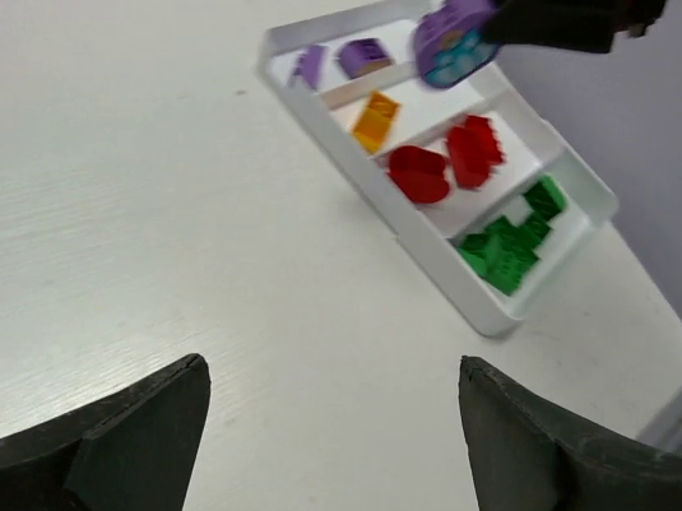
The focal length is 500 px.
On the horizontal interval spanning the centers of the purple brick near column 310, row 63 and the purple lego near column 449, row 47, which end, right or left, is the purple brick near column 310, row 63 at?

left

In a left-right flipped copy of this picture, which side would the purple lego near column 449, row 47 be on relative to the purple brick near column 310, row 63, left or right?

left

